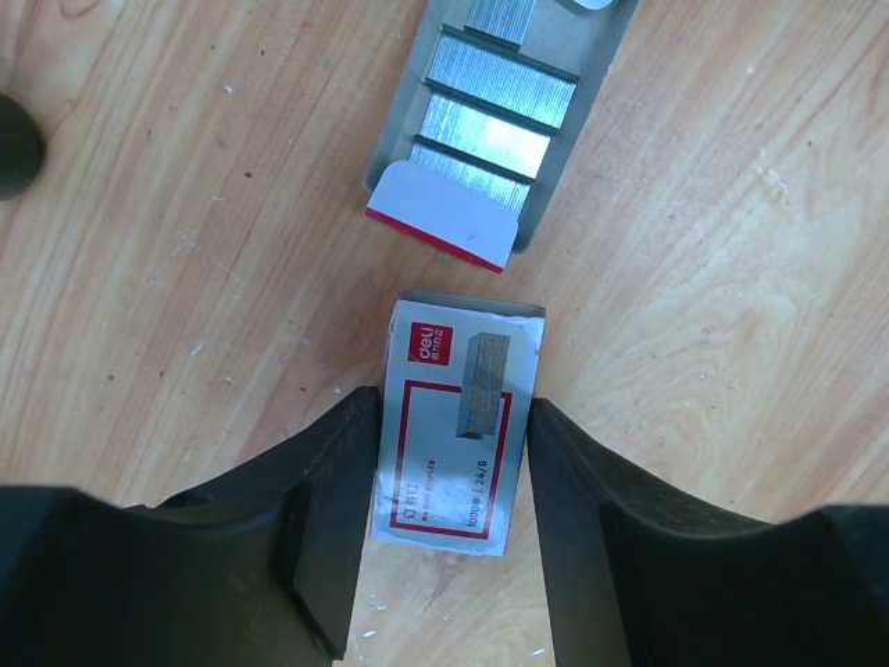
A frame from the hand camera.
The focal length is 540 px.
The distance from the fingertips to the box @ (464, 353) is 2.4 cm.
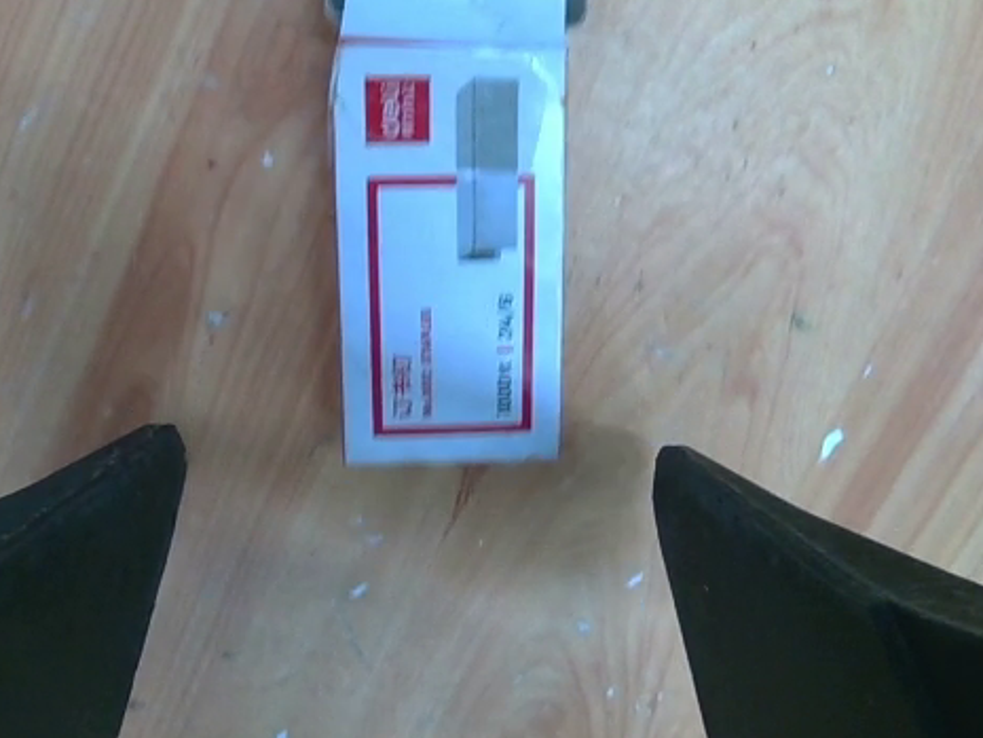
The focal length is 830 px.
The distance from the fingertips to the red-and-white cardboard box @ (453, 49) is 6.9 cm.
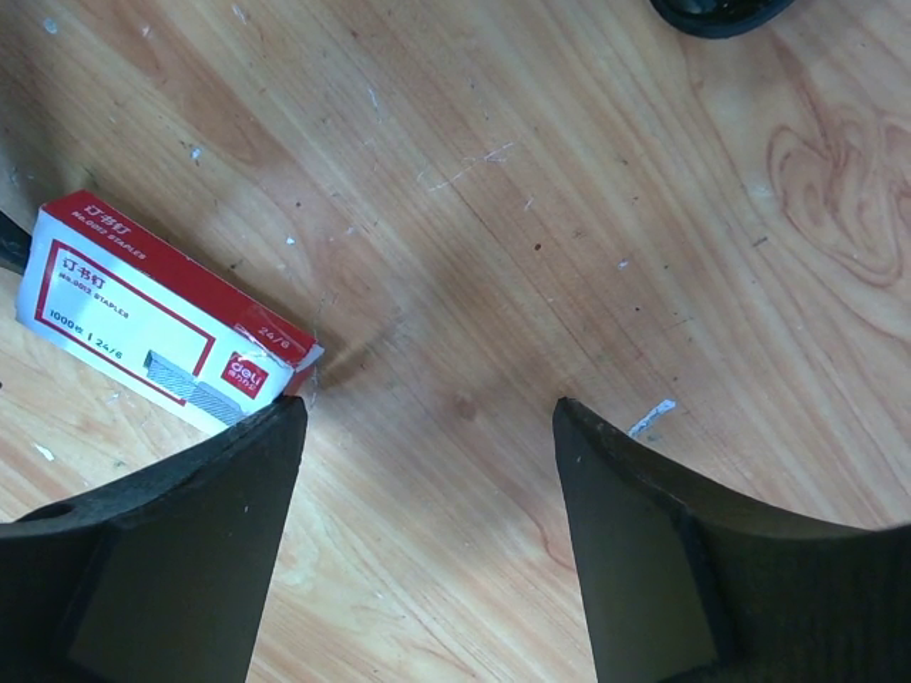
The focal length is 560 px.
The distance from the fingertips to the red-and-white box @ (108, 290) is 8.4 cm.
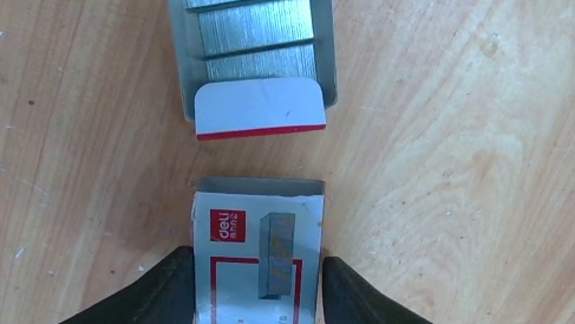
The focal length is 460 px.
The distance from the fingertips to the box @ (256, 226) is 2.2 cm.
